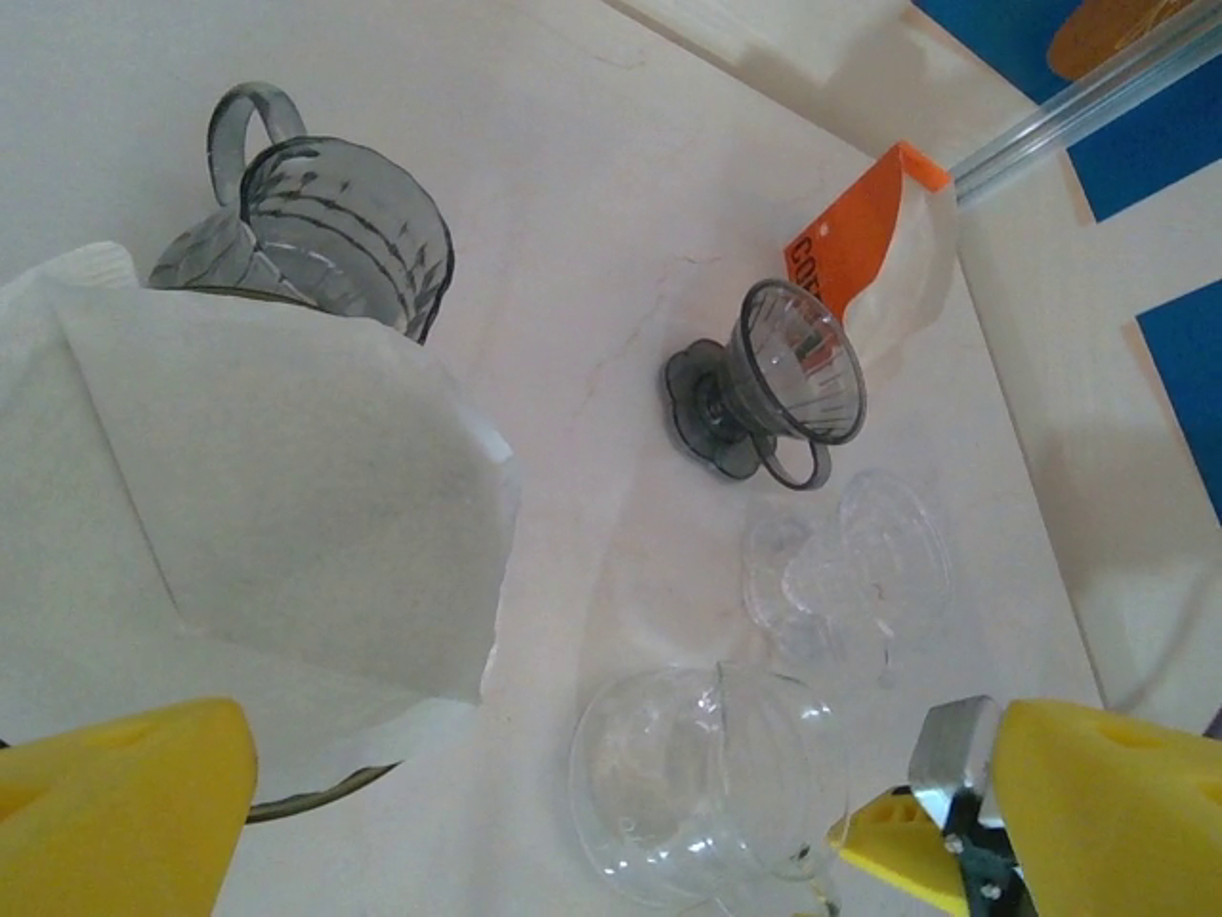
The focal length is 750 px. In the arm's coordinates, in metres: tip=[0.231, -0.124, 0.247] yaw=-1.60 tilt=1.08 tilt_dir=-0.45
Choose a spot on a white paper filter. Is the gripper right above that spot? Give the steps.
White paper filter: at (285, 497)
Going straight down, the gripper lands at: (413, 775)
Gap right in the picture ≈ -0.027 m
Gap up in the picture ≈ 0.061 m
Picture right, in the arm's axes = (cos(yaw), sin(yaw)) = (cos(-1.60), sin(-1.60)) = (-0.029, -1.000)
Picture up, in the arm's axes = (-sin(yaw), cos(yaw)) = (1.000, -0.029)
Move = gap right × picture right + gap up × picture up = -0.027 × (-0.029, -1.000) + 0.061 × (1.000, -0.029) = (0.062, 0.025) m
Target = tip + move = (0.231, -0.124) + (0.062, 0.025) = (0.293, -0.099) m
Length of the move = √(0.062² + 0.025²) = 0.067 m
Lined up (within 0.02 m)? 0.067 ≥ 0.02, so no
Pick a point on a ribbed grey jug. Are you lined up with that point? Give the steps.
Ribbed grey jug: at (335, 222)
Going straight down, the gripper lands at: (413, 775)
Gap right in the picture ≈ -0.016 m
Gap up in the picture ≈ 0.218 m
Picture right, in the arm's axes = (cos(yaw), sin(yaw)) = (cos(-1.60), sin(-1.60)) = (-0.029, -1.000)
Picture up, in the arm's axes = (-sin(yaw), cos(yaw)) = (1.000, -0.029)
Move = gap right × picture right + gap up × picture up = -0.016 × (-0.029, -1.000) + 0.218 × (1.000, -0.029) = (0.218, 0.010) m
Target = tip + move = (0.231, -0.124) + (0.218, 0.010) = (0.449, -0.114) m
Length of the move = √(0.218² + 0.010²) = 0.218 m
Lined up (within 0.02 m)? 0.218 ≥ 0.02, so no
